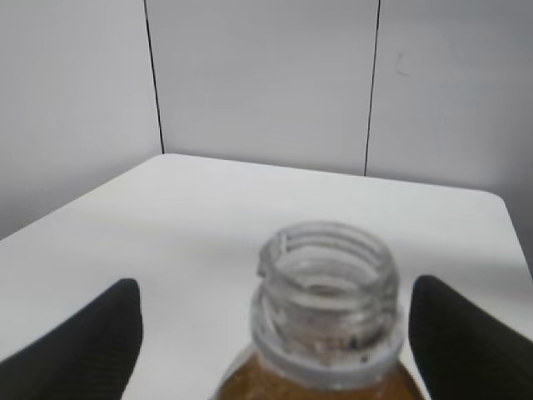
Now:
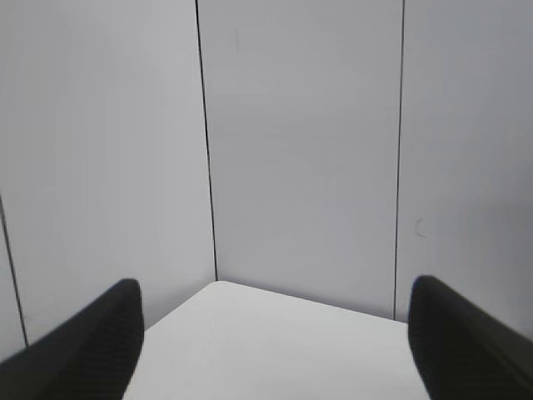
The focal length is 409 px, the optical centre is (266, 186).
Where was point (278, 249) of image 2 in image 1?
[234, 110]
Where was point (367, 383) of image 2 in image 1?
[345, 226]
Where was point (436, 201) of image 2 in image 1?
[422, 27]
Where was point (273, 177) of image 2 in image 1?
[226, 17]
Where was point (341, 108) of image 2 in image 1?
out of view
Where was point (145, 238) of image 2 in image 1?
[66, 84]
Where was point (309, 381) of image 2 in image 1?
[279, 227]
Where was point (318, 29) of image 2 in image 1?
out of view
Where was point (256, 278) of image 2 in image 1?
[208, 149]
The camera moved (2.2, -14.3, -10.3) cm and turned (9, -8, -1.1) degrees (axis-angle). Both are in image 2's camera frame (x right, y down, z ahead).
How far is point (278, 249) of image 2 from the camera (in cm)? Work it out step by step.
Match in image 1: (234, 110)
Lens distortion: small
With the camera's turn undone = (234, 110) rotated by (-9, 8, 1.1) degrees = (292, 175)
Disparity in y = 175 - 249 = -74 px
Pixels from centre = 175 - 186 = -11 px
Depth = (focal length * move down - pixels from centre * move ahead) / disparity = (409 * (-14.3) - (-11) * (-10.3)) / (-74) = (-5848.7 - 113.3) / (-74) = -5962 / (-74) = 80.6 cm
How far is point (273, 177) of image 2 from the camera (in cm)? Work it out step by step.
Match in image 1: (226, 17)
Lens distortion: small
With the camera's turn undone = (226, 17) rotated by (-9, 8, 1.1) degrees = (286, 89)
Disparity in y = 89 - 177 = -88 px
Pixels from centre = 89 - 186 = -97 px
Depth = (focal length * move down - pixels from centre * move ahead) / disparity = (409 * (-14.3) - (-97) * (-10.3)) / (-88) = (-5848.7 - 999.1) / (-88) = -6847.8 / (-88) = 77.8 cm
